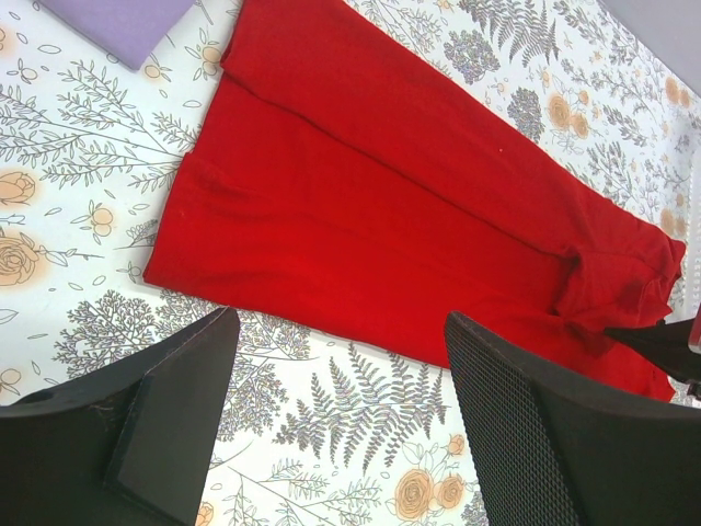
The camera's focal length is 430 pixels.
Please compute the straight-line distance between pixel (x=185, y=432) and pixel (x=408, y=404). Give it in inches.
Approximately 10.8 inches.
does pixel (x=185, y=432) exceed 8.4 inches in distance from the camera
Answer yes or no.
no
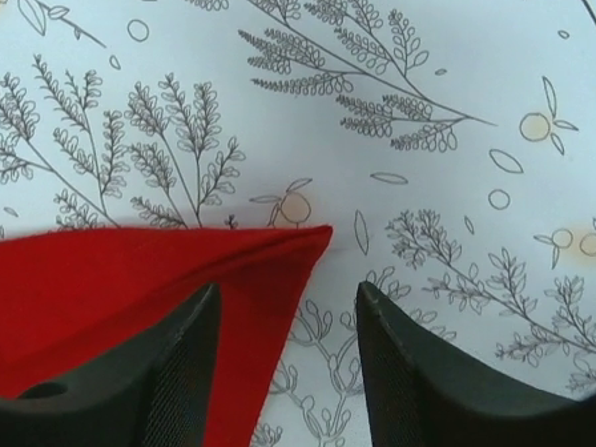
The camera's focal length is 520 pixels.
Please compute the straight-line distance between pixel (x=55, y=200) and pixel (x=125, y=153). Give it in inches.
Approximately 1.1 inches.
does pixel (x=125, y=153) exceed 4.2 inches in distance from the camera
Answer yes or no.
yes
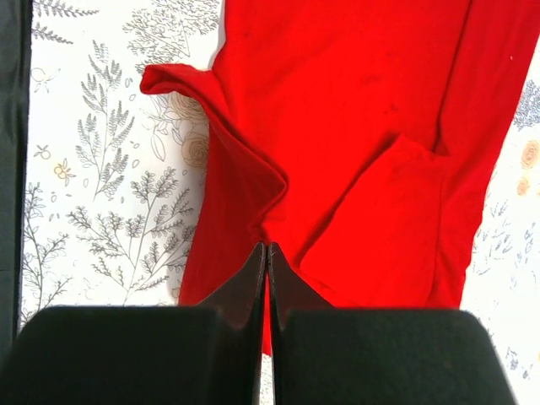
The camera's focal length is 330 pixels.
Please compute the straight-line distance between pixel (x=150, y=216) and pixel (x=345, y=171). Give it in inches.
Approximately 6.9 inches.
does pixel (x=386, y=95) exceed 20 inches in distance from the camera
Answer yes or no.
no
